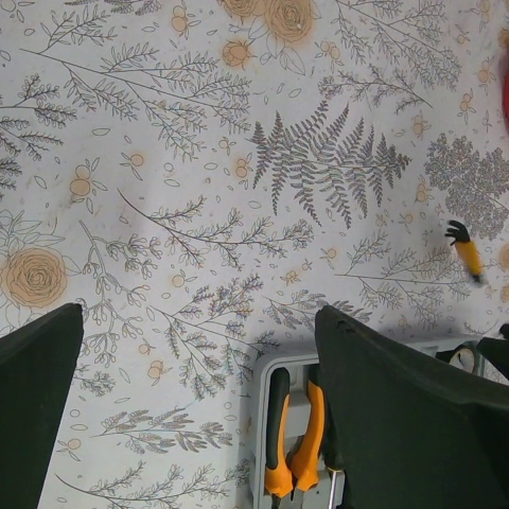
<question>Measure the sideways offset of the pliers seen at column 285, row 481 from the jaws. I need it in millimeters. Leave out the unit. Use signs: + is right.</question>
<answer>66</answer>
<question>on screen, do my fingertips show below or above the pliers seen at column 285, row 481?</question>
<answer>above</answer>
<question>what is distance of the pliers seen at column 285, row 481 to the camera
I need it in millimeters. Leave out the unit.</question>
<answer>325</answer>
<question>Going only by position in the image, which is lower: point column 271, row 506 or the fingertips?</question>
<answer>point column 271, row 506</answer>
